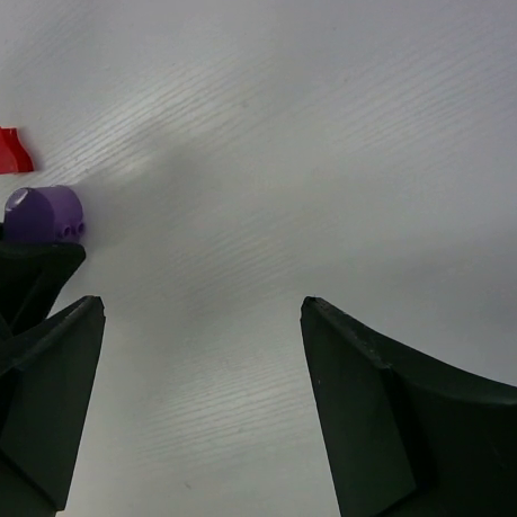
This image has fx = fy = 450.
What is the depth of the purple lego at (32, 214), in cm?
28.1
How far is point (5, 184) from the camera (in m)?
0.317
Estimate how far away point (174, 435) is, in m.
0.307
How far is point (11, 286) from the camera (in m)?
0.239
